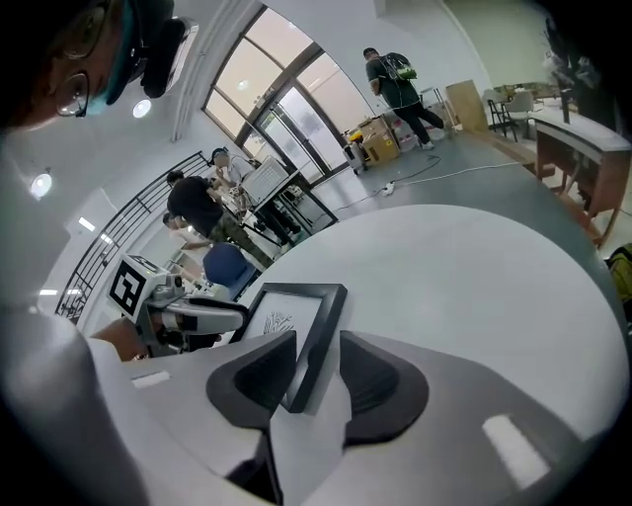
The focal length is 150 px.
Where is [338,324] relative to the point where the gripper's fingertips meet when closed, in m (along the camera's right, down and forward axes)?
(0.029, 0.009, 0.021)

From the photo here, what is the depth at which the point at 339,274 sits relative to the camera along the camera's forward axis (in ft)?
0.552

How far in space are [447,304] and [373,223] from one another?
0.133 m

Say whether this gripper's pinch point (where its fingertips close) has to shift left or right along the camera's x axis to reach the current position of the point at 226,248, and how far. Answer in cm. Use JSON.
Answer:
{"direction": "left", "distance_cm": 84.4}

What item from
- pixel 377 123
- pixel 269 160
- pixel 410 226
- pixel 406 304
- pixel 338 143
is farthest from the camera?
pixel 338 143

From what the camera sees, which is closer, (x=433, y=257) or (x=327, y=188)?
(x=433, y=257)

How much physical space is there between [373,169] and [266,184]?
6.157ft

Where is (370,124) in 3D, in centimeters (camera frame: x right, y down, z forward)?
(99.5, -232.2, 200.9)

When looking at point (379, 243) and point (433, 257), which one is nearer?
point (433, 257)

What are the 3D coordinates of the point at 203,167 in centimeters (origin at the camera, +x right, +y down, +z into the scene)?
(-369.7, -298.6, 388.5)

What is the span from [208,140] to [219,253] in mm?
4803

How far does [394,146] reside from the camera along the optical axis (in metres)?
1.873

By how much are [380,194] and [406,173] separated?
1.458ft

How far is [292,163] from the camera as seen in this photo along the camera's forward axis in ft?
12.285

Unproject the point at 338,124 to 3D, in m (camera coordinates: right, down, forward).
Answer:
(0.531, -2.912, 2.619)

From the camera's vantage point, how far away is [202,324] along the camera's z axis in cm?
13.9

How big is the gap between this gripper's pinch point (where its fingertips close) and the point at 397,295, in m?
0.080

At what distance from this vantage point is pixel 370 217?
0.663 feet

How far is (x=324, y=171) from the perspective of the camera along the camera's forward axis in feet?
12.001

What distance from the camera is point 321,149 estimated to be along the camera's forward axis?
322.6 centimetres

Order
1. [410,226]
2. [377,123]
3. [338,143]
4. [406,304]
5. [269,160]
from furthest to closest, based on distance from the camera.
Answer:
[338,143]
[377,123]
[269,160]
[410,226]
[406,304]

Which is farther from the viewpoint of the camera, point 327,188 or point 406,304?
point 327,188

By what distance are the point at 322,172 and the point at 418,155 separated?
8.467 feet

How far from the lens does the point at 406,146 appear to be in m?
1.890

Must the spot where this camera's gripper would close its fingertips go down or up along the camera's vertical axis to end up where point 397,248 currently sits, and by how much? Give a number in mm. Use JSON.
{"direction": "up", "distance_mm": 61}

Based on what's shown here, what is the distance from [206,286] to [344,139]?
17.934 ft

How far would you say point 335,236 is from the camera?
0.223 metres
